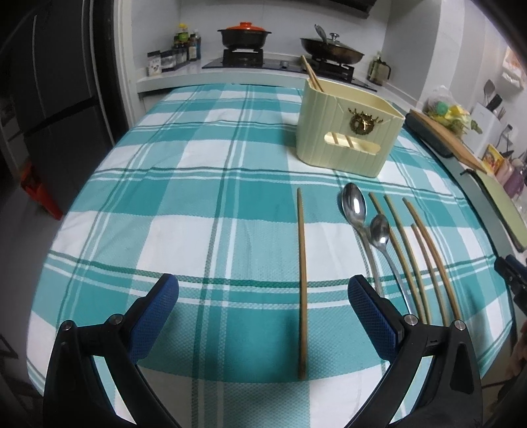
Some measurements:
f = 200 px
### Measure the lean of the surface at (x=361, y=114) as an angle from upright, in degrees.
6

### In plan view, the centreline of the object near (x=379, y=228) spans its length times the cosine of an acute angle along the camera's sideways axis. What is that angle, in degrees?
78

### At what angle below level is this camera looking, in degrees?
50

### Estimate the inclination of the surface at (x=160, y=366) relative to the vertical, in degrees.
90

